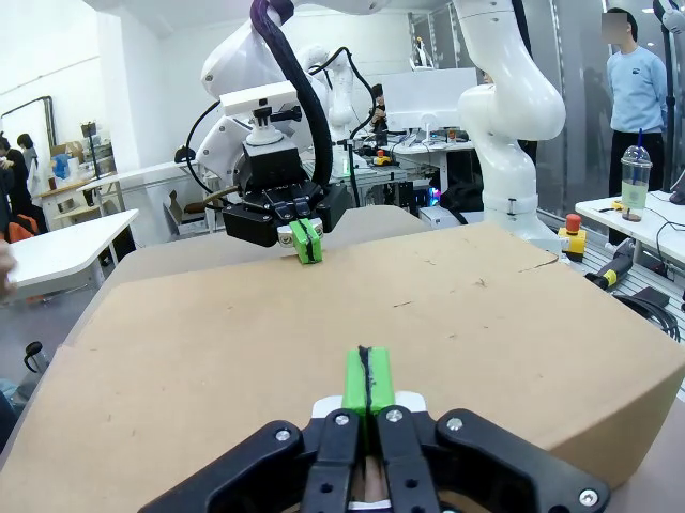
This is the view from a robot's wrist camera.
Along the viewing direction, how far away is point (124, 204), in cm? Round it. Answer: 320 cm
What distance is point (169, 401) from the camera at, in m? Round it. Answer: 0.16 m
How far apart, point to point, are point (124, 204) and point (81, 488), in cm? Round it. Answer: 368 cm
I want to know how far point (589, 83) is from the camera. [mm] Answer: 2442 mm
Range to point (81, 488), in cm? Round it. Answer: 11 cm
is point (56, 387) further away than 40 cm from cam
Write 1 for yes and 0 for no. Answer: 0
